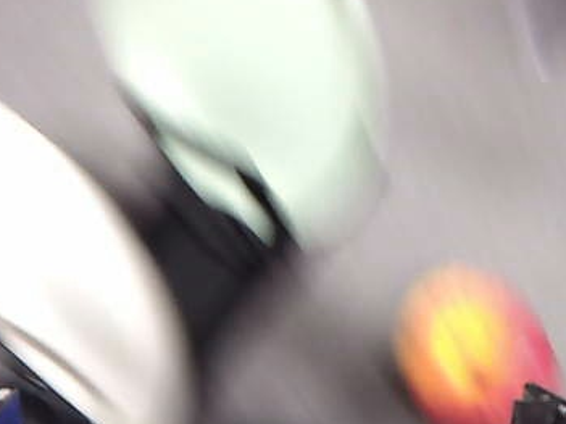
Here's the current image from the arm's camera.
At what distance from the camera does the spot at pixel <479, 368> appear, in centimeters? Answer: 33.0
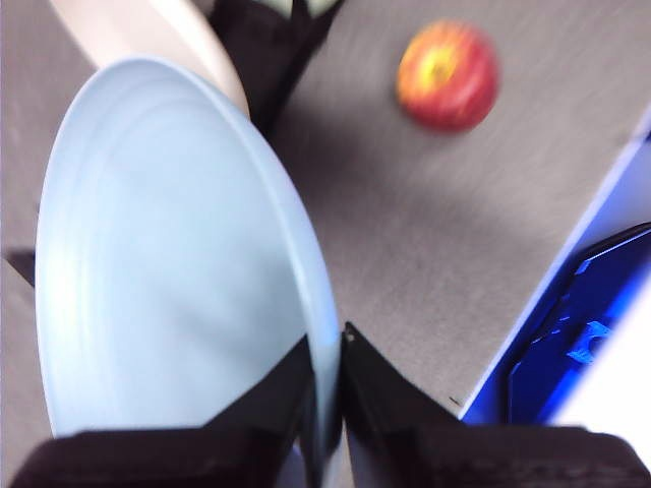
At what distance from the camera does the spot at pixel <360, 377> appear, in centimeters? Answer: 9.7
